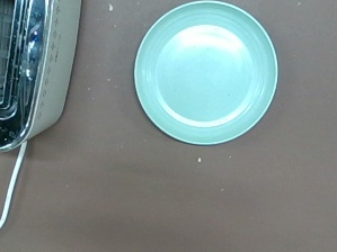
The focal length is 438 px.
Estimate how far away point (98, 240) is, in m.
0.677
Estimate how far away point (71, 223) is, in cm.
67.2
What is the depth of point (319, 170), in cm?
65.3
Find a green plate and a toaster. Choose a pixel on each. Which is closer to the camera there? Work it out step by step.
Green plate: pixel (206, 72), depth ≈ 61.8 cm
Toaster: pixel (56, 20), depth ≈ 47.7 cm
Depths: 47.7 < 61.8
Answer: toaster
